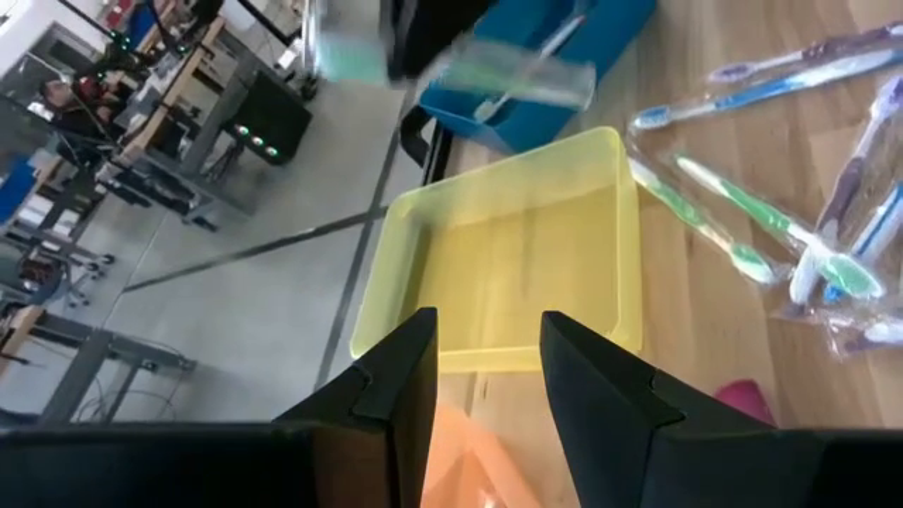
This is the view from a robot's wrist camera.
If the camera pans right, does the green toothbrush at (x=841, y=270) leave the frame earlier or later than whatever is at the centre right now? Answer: later
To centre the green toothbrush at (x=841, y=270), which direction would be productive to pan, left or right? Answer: right
